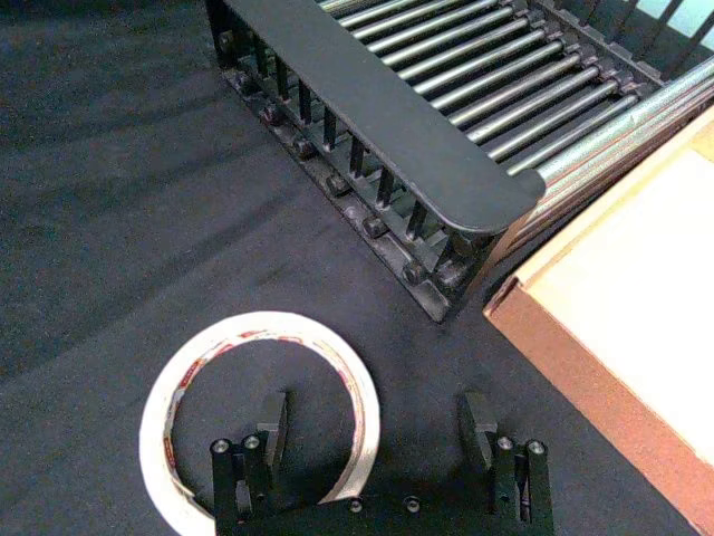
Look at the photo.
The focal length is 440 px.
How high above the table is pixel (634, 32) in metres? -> 0.035 metres
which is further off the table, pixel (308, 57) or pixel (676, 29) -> pixel (308, 57)
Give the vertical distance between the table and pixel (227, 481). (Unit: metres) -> 0.047 metres
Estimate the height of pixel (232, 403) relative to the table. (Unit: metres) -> 0.000 metres
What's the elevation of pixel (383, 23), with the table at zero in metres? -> 0.015 metres
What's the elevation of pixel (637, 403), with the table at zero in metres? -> 0.037 metres
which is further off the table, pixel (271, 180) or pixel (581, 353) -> pixel (581, 353)
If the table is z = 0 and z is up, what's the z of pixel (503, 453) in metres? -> 0.046 metres
